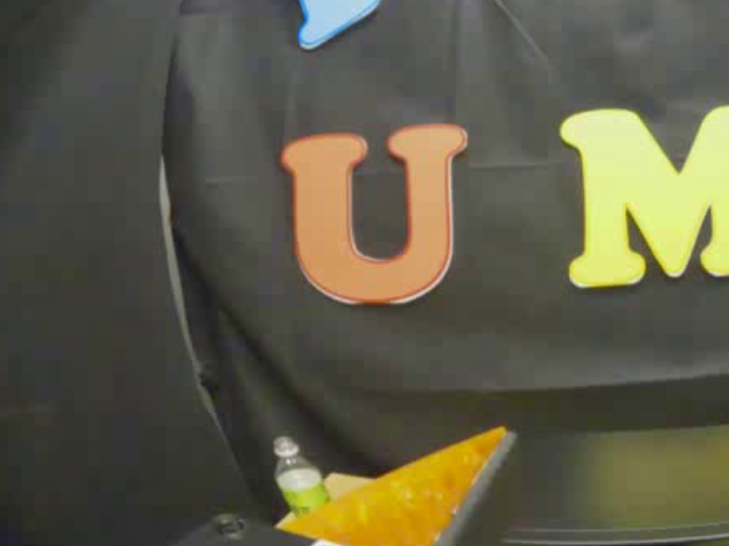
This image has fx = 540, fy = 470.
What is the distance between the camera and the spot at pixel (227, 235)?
91.1 cm
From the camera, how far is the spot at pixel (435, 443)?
80.6 cm
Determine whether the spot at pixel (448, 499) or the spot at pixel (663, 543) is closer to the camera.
The spot at pixel (448, 499)
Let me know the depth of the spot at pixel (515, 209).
75.7 cm
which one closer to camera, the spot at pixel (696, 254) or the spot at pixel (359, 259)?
The spot at pixel (696, 254)
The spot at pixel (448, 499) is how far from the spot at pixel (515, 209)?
69.3 cm
